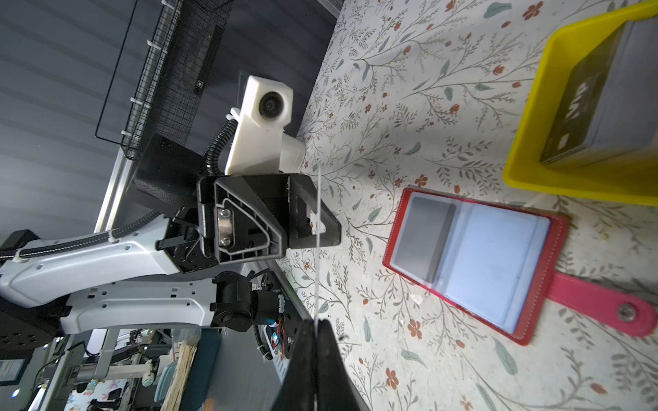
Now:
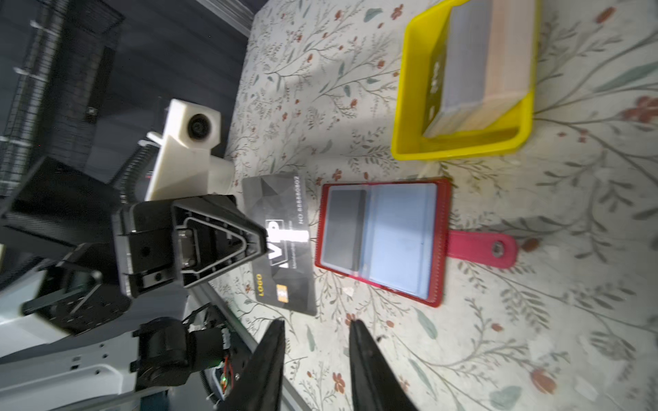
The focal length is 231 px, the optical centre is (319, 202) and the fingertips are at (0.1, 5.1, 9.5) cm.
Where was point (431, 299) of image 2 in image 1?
[518, 335]
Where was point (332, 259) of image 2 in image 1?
[403, 264]
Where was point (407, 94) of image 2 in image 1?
[534, 113]
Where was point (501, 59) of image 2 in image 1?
out of view
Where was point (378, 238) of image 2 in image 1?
[462, 258]
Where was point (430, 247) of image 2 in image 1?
[528, 283]
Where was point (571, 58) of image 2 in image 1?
out of view
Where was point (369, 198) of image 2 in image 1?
[458, 214]
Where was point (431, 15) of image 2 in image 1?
[592, 25]
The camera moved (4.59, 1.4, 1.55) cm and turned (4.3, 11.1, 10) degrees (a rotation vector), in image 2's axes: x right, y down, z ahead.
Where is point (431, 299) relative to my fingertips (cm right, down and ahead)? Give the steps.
Match in image 1: (518, 335)
Lens distortion: small
Corrected for the turn = (518, 335) rotated by (-4.3, -11.1, -10) degrees = (474, 308)
Shift in x = 474 − 431 = 43 px
Pixels from centre = 474 − 319 = 155 px
Depth = (focal length × move right − pixels from centre × move ahead) ÷ shift = (231 × 4.59 − 155 × 1.55) ÷ 43 = (1060.29 − 240.25) ÷ 43 = 820.04 ÷ 43 = 19.1 cm
Right of the camera ≈ 9.3 cm
Down from the camera ≈ 7.5 cm
From the fingertips = (right, down, depth) − fingertips = (9.3, 7.5, 19.1) − (0.1, 5.1, 9.5) = (9.2, 2.4, 9.6) cm
Between the fingers? no
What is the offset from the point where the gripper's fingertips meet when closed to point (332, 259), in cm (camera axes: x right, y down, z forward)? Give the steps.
Match in image 1: (403, 264)
Lens distortion: small
Corrected for the turn = (403, 264) rotated by (-4.3, -11.1, -10) degrees = (367, 268)
Shift in x = 367 − 332 = 35 px
Pixels from centre = 367 − 319 = 48 px
Depth = (focal length × move right − pixels from centre × move ahead) ÷ shift = (231 × 4.59 − 48 × 1.55) ÷ 35 = (1060.29 − 74.4) ÷ 35 = 985.89 ÷ 35 = 28.2 cm
Right of the camera ≈ 1.6 cm
Down from the camera ≈ 6.6 cm
From the fingertips = (right, down, depth) − fingertips = (1.6, 6.6, 28.2) − (0.1, 5.1, 9.5) = (1.5, 1.5, 18.7) cm
Between the fingers? no
